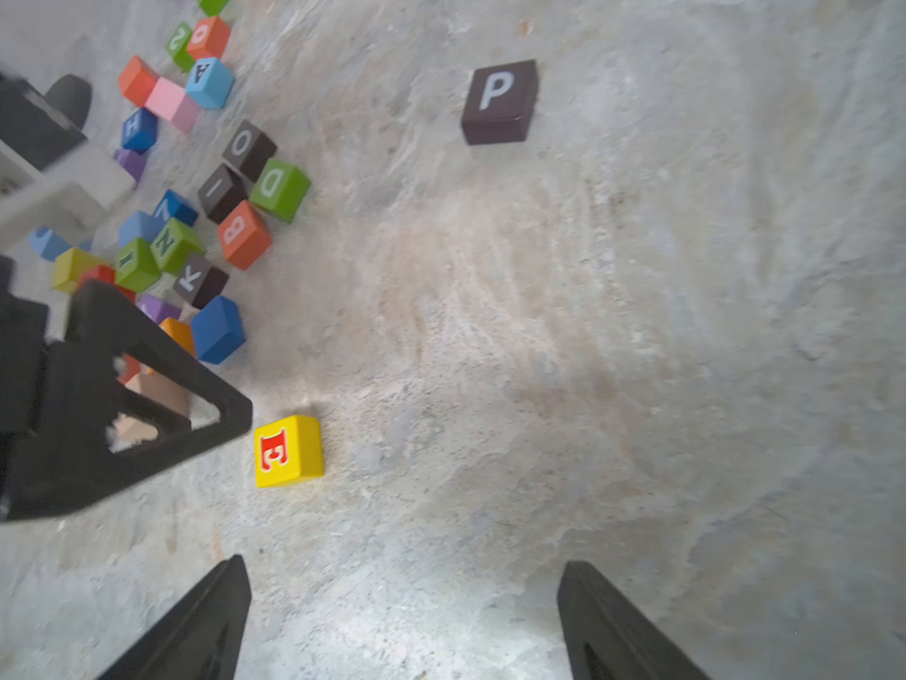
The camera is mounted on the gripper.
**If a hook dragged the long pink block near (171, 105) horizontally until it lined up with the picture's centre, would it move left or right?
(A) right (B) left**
A

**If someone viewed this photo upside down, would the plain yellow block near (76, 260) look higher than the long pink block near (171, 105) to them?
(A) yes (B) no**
A

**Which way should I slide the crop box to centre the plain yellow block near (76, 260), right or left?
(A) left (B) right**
A

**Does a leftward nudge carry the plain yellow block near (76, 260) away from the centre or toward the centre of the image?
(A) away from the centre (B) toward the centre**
A

